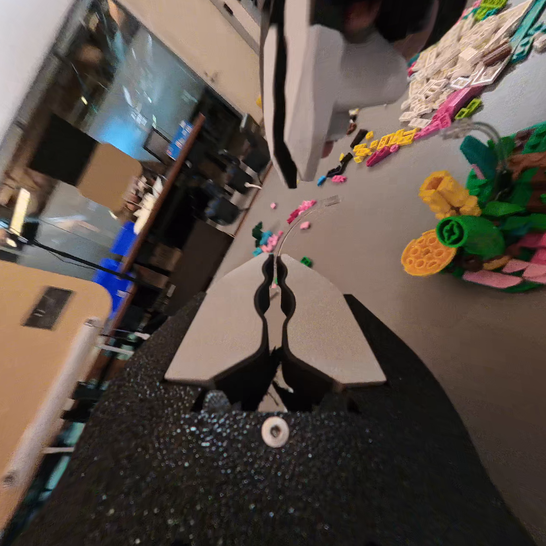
**Question:** How far do you reckon the yellow disc located at (425, 252) is from the spot at (257, 395)?
**Answer:** about 202 millimeters

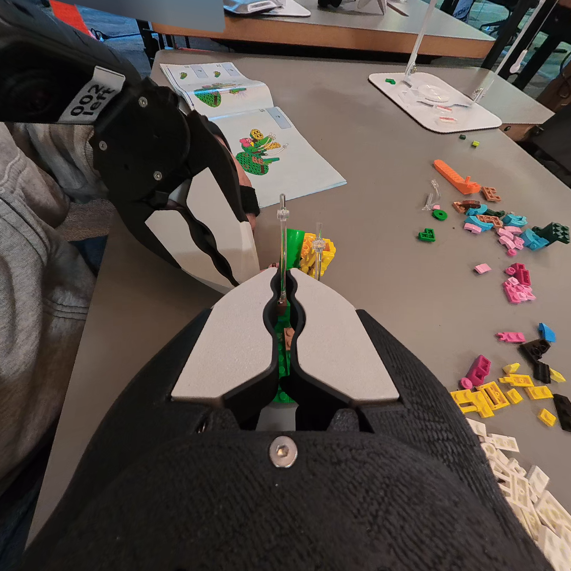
**Question:** How far do you reckon the grey table located at (386, 216) is from the open instruction booklet located at (271, 148)?
**Answer:** about 175 millimeters

